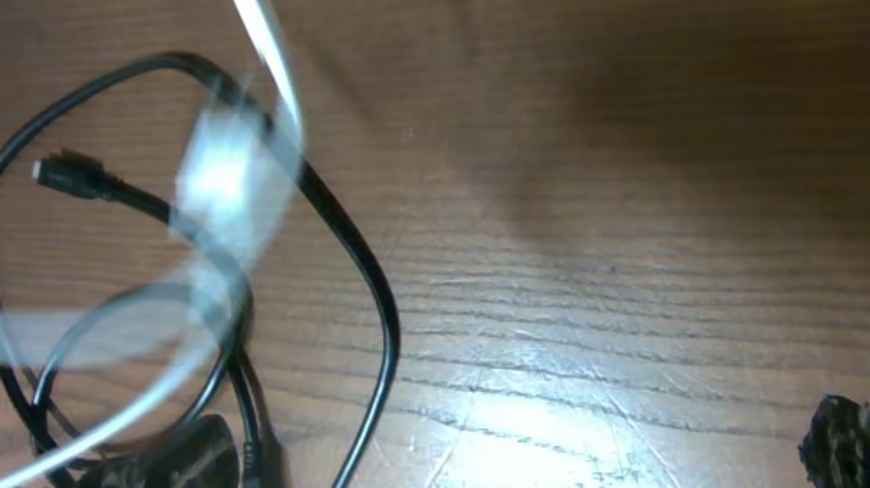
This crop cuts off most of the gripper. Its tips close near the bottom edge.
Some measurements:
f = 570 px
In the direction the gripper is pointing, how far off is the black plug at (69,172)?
Something like 12.9 centimetres.
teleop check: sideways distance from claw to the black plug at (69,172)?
It comes to 16.2 centimetres left.
